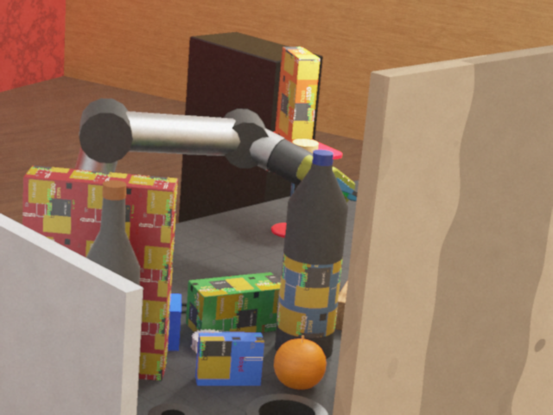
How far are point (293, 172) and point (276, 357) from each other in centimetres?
42.4

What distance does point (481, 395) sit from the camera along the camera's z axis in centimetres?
121.9

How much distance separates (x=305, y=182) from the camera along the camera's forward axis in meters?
1.71

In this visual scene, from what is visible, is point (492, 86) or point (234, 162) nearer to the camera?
point (492, 86)

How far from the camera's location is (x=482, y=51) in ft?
16.94

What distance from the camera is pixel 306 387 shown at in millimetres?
1669

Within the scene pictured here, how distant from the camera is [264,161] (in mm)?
2025

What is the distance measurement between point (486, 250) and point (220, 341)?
1.963 ft

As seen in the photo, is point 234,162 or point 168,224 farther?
point 234,162

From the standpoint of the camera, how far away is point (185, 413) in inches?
61.26

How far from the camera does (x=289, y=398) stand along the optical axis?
1.61 metres

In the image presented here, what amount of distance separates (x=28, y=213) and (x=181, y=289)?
44.4cm

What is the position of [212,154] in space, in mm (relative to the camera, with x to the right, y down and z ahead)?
(-107, -90, 2019)

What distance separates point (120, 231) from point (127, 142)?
1.101ft

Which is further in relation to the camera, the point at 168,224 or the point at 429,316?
the point at 168,224

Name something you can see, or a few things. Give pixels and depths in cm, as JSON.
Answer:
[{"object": "box", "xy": [233, 303], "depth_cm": 181.5}]

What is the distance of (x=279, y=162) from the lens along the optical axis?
6.597ft

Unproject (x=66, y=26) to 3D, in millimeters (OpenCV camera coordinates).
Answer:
(-1082, -931, 6158)
